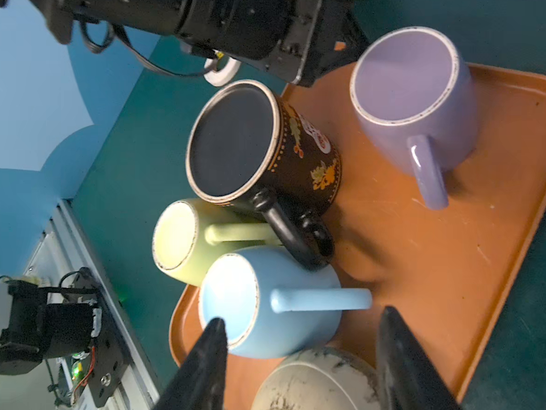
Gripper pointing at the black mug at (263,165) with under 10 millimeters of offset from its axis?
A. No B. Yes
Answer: A. No
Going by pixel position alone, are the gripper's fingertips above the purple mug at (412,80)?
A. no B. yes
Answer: A. no
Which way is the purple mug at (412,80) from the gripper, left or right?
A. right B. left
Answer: A. right
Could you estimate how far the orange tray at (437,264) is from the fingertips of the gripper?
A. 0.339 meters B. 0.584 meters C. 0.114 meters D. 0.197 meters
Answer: D. 0.197 meters
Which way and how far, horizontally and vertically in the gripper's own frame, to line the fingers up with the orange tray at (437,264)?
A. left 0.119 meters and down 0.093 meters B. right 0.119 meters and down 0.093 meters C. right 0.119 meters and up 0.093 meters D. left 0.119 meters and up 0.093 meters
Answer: B. right 0.119 meters and down 0.093 meters
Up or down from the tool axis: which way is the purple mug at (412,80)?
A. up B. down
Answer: A. up
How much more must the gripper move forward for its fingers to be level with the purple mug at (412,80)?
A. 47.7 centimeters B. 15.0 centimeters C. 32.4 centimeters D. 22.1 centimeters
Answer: B. 15.0 centimeters
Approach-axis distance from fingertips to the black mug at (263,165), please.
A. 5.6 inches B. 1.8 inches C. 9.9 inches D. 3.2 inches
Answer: A. 5.6 inches
